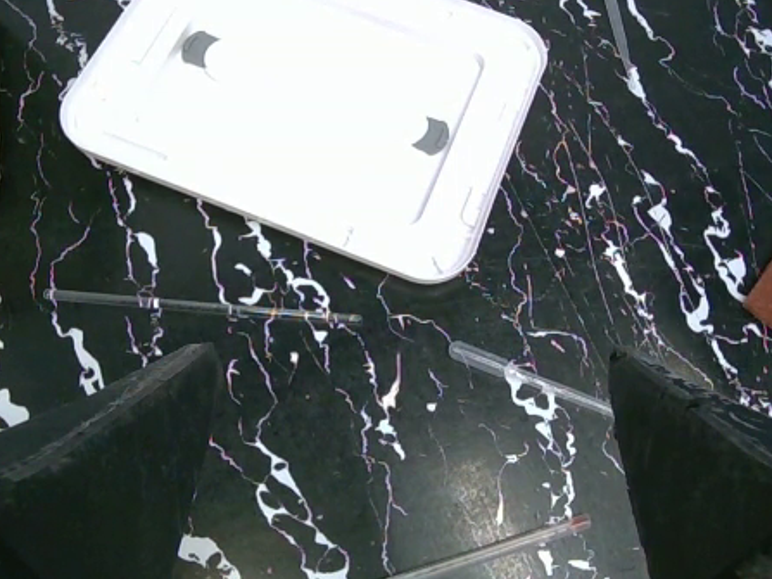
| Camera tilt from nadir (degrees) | 18 |
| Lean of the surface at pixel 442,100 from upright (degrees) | 88 |
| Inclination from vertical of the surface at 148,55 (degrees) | 69 |
